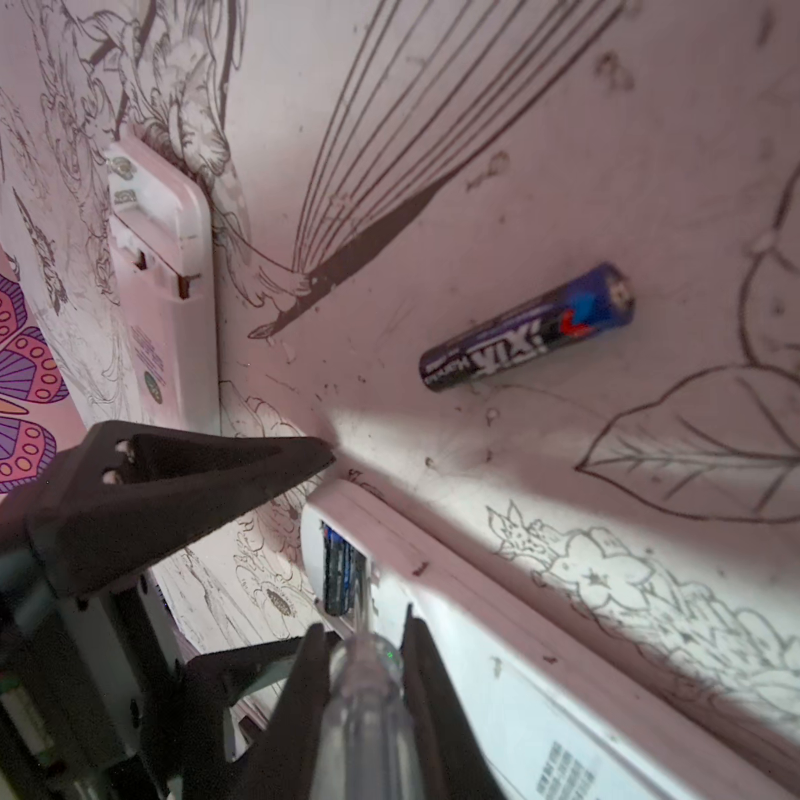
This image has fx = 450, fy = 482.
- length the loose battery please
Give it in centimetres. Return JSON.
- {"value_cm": 4.3}
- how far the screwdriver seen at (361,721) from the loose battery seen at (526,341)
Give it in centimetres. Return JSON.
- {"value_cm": 6.3}
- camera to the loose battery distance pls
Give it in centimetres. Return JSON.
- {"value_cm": 8.0}
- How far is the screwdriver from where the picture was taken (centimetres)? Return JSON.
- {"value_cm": 6.7}
